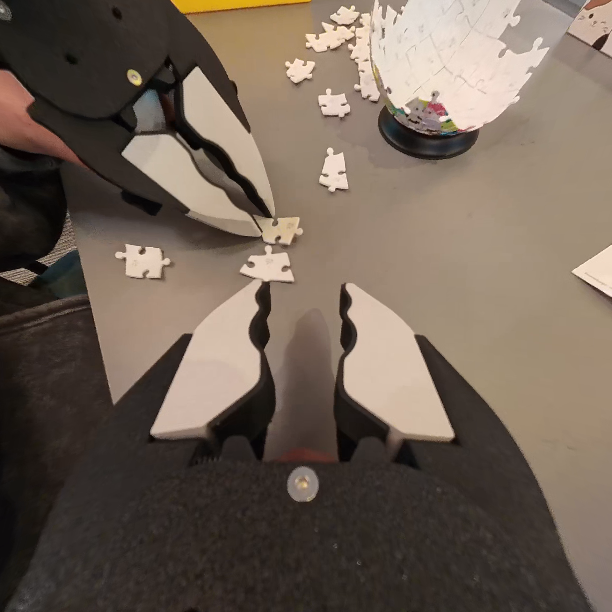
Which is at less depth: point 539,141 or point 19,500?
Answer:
point 19,500
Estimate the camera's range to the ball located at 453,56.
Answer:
231 mm
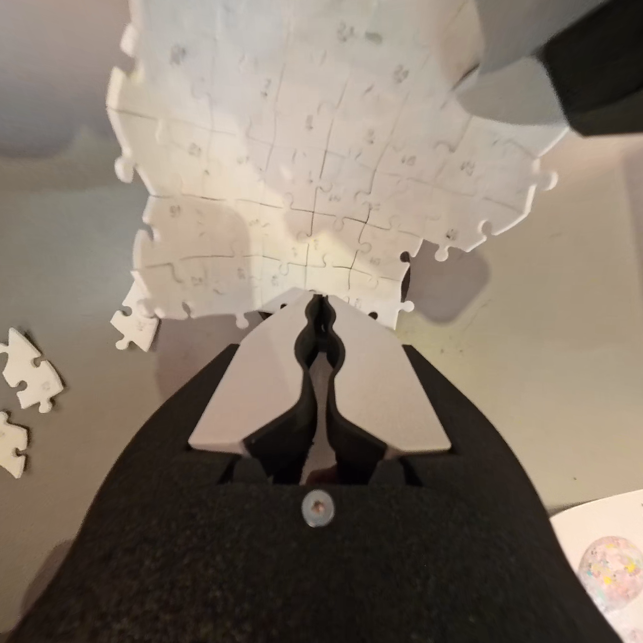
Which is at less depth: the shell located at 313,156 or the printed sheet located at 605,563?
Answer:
the shell
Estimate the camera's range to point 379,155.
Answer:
119 mm
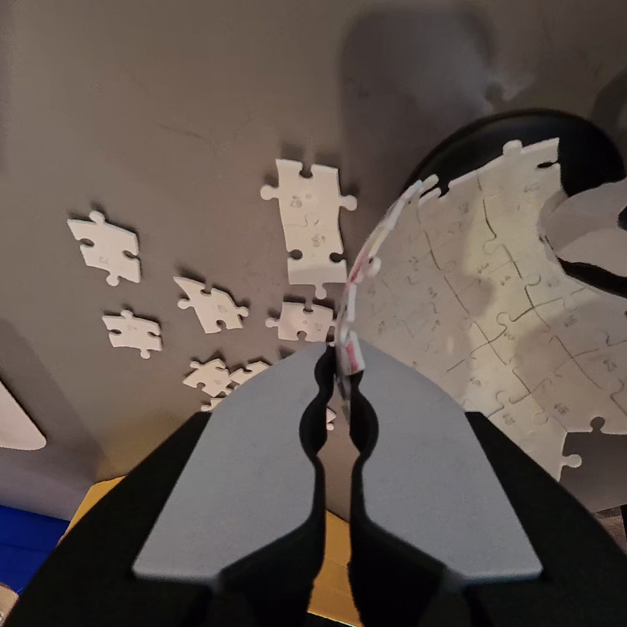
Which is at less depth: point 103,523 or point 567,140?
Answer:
point 103,523
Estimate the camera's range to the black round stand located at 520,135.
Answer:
151 mm
